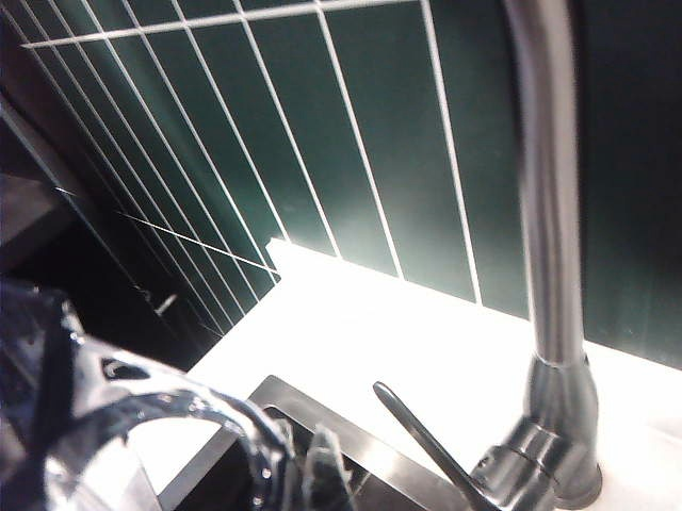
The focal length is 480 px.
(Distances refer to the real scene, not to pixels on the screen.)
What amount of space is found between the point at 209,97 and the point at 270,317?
0.239 meters

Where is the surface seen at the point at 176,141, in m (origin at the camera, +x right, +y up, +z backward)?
(-0.193, 0.128, -0.548)

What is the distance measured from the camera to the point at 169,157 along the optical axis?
589 millimetres

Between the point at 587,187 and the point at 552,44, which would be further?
the point at 587,187

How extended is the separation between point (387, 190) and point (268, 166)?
5.65 inches

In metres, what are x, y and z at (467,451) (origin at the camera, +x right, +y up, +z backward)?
(0.090, -0.148, -0.363)

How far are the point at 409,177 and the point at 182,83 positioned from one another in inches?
9.97

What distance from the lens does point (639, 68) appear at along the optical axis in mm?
211

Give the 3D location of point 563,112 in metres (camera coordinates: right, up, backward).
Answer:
(0.069, 0.045, -0.156)

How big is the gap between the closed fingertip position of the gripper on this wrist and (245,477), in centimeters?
39.2

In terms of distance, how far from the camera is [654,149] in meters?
0.229

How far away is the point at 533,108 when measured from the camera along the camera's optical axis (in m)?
0.157

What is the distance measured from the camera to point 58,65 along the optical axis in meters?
0.622

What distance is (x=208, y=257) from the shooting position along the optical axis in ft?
2.402

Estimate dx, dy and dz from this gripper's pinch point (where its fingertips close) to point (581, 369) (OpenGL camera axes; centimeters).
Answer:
(12.5, -2.0, -14.5)

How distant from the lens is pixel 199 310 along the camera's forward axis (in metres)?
0.965

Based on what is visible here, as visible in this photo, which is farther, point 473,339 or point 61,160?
point 61,160

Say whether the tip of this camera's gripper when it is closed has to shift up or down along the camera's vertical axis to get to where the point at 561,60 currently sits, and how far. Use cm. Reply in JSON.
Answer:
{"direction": "up", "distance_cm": 9.5}

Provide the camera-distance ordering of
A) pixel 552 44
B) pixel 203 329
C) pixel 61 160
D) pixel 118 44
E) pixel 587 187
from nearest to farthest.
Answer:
1. pixel 552 44
2. pixel 587 187
3. pixel 118 44
4. pixel 61 160
5. pixel 203 329

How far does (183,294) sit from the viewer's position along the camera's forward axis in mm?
963

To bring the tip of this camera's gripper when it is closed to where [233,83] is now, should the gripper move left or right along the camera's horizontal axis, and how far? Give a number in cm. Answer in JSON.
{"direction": "left", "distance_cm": 8.6}

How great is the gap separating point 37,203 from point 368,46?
0.825 metres

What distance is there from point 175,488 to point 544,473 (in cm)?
30.4

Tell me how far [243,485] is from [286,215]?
259mm

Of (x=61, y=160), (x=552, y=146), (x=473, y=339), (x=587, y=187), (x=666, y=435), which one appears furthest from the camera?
(x=61, y=160)

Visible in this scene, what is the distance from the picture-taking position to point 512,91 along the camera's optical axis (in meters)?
0.161

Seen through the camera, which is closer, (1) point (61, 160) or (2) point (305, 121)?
(2) point (305, 121)
